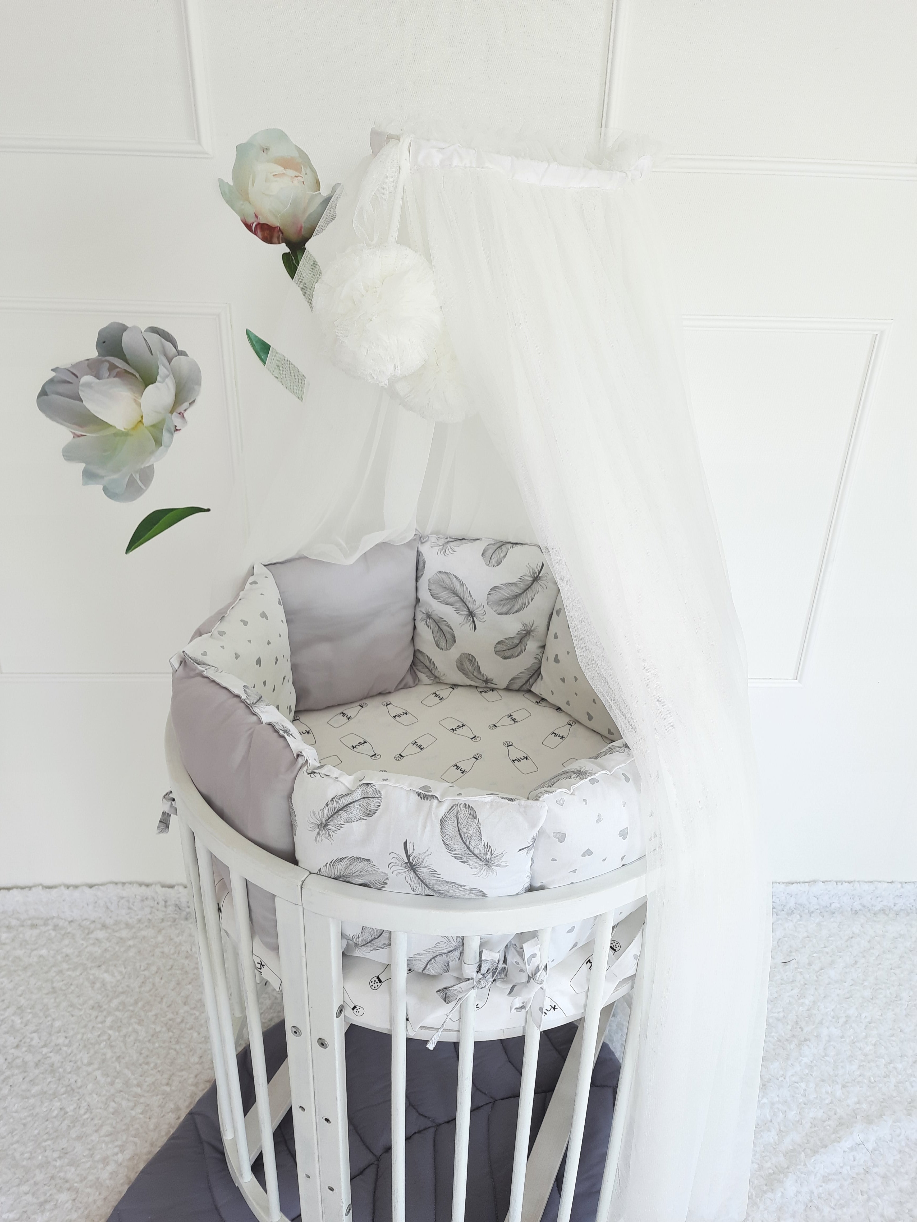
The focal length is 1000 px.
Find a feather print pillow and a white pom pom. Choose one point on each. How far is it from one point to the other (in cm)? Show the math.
Feather print pillow: at (411, 843), depth: about 132.5 cm
White pom pom: at (378, 312), depth: about 134.0 cm
Gap across the image: about 71.2 cm
Depth gap = 134.0 - 132.5 = 1.5 cm
Straight-line distance = sqrt(gap across the image^2 + depth gap^2) = sqrt(71.2^2 + 1.5^2) = 71.2 cm
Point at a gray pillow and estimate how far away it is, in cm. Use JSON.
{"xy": [237, 775], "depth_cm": 141.3}
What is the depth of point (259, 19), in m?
1.71
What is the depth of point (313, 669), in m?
1.99
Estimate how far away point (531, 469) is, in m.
1.39
